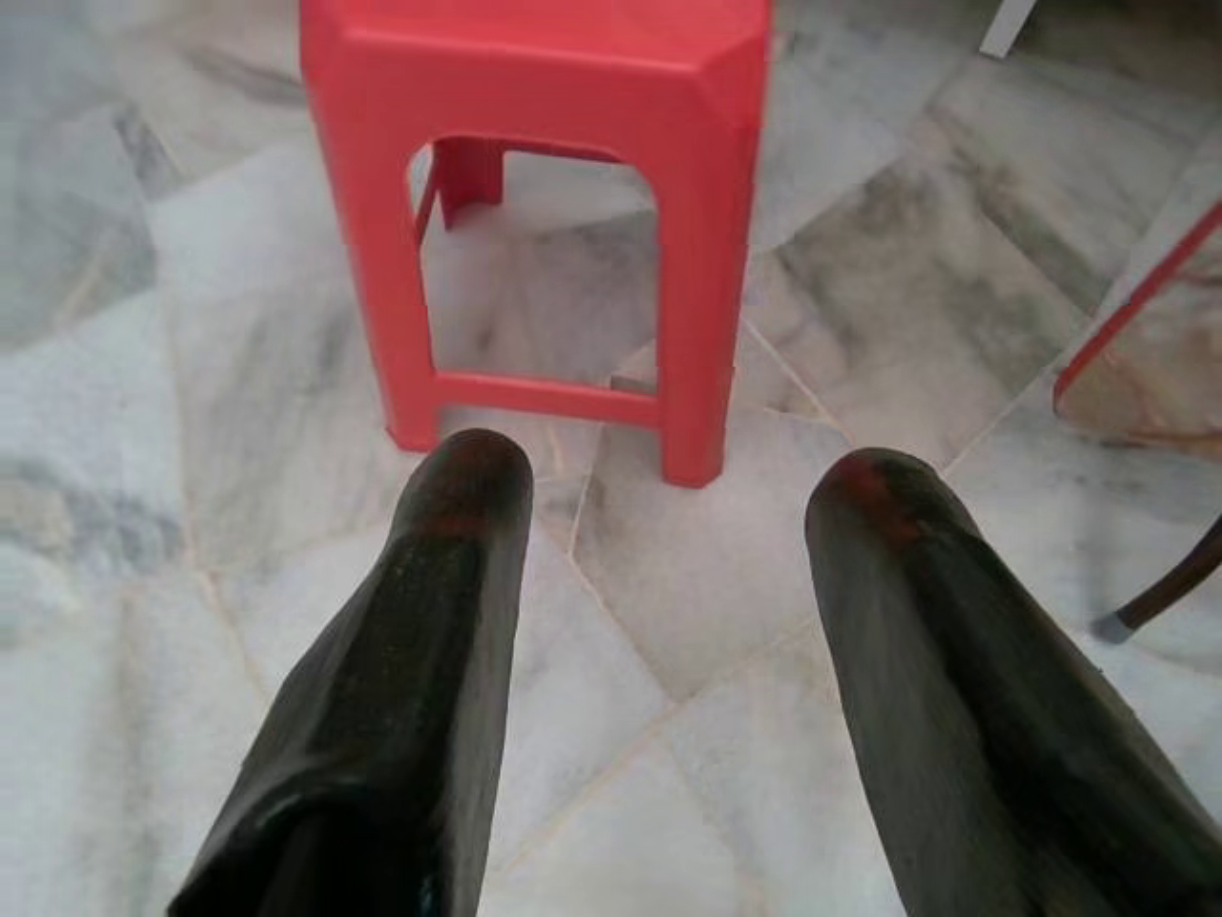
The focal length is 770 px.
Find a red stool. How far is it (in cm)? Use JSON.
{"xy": [652, 85], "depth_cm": 40.6}
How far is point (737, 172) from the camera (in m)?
0.46
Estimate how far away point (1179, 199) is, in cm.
95.5
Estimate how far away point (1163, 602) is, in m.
0.68
